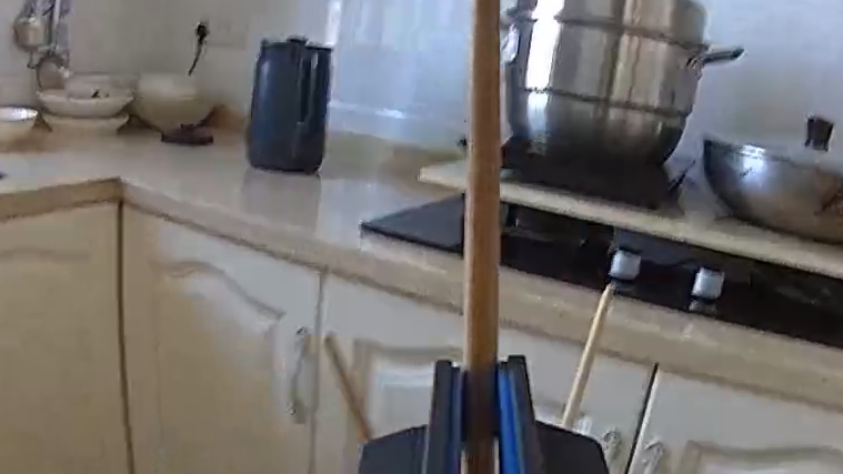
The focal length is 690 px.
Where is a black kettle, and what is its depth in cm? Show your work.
Position in the image: (288, 109)
Edges: (251, 101), (327, 107)
Size in pixels = sqrt((327 - 251)^2 + (107 - 101)^2) = 76 px
Real size ≈ 13.1 cm
Distance = focal length * real size / size in pixels = 690 * 13.1 / 76 = 118.9 cm
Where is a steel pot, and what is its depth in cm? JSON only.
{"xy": [603, 53], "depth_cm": 81.1}
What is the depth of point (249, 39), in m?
1.485
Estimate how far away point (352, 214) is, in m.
0.932
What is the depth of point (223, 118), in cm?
154.0
